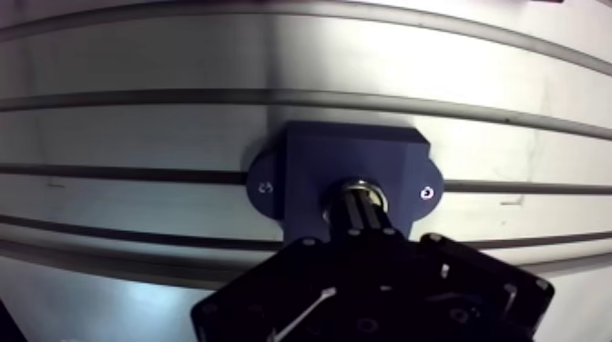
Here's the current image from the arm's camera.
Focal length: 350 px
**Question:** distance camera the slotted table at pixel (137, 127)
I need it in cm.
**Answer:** 19.2 cm

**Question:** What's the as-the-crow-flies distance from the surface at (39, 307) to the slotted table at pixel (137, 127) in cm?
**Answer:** 22.6 cm

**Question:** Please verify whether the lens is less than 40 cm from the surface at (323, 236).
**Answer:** Yes

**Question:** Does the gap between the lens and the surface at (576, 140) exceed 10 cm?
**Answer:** Yes

